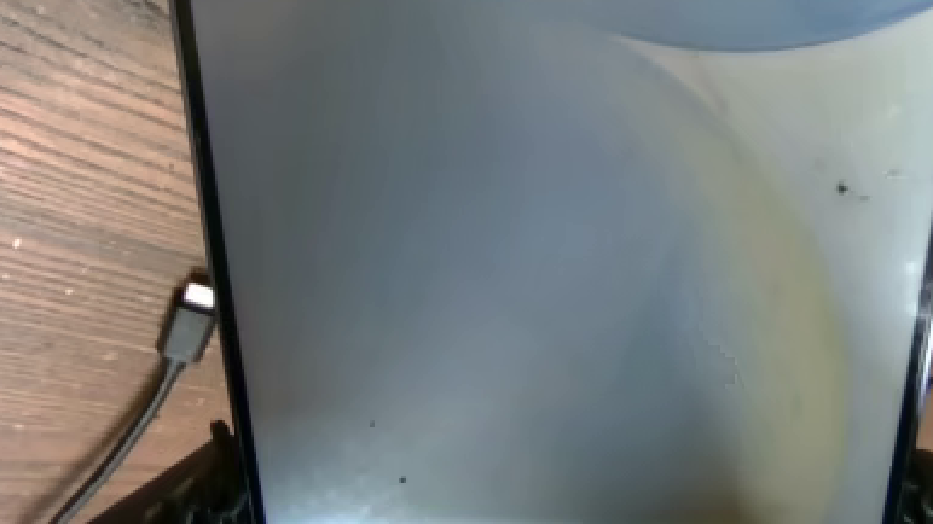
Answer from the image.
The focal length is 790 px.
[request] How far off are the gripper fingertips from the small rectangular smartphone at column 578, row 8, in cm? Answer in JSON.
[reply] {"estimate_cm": 5.7}
